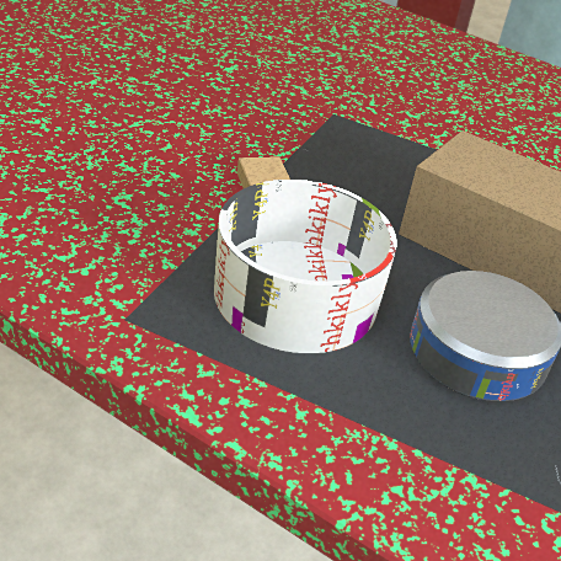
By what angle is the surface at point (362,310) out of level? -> 88°
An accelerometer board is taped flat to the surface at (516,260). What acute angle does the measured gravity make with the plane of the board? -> 0°
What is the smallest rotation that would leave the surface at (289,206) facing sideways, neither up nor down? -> 1°
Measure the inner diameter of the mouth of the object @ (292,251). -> 10 centimeters
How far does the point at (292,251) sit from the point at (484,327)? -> 14 centimeters
